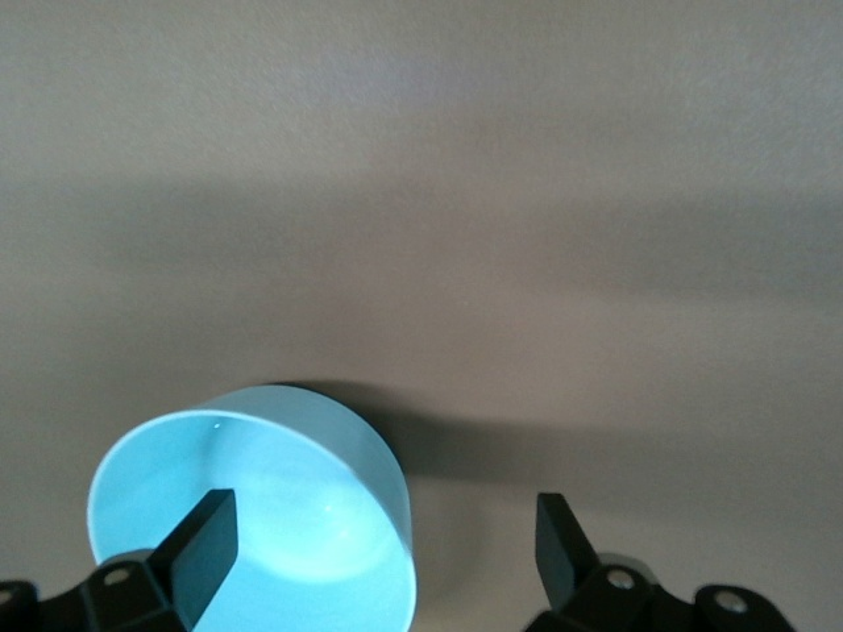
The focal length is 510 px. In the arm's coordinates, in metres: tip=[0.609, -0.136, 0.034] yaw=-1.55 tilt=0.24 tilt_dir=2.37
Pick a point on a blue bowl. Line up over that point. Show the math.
Blue bowl: pixel (323, 565)
Where the gripper would land: (391, 503)
Error right in the picture ≈ -0.040 m
Error up in the picture ≈ -0.060 m
Picture right, in the arm's axes = (cos(yaw), sin(yaw)) = (cos(-1.55), sin(-1.55)) = (0.021, -1.000)
Picture up, in the arm's axes = (-sin(yaw), cos(yaw)) = (1.000, 0.021)
Move = error right × picture right + error up × picture up = -0.040 × (0.021, -1.000) + (-0.060) × (1.000, 0.021) = (-0.061, 0.039) m
New position = tip + move = (0.609, -0.136) + (-0.061, 0.039) = (0.548, -0.097) m
Distance to move = √((-0.061)² + 0.039²) = 0.072 m
Lined up to begin with (within 0.02 m)? 0.072 ≥ 0.02, so no
